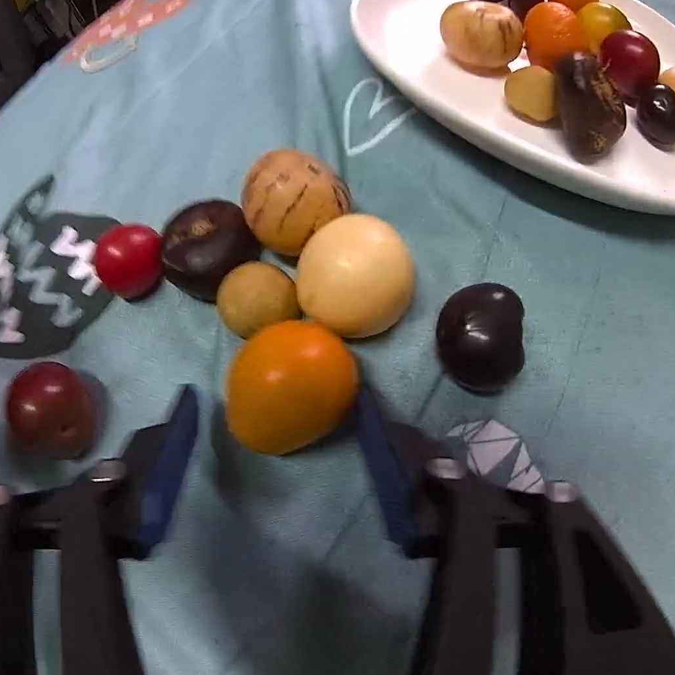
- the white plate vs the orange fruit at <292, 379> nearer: The orange fruit.
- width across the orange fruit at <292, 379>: 1.5 inches.
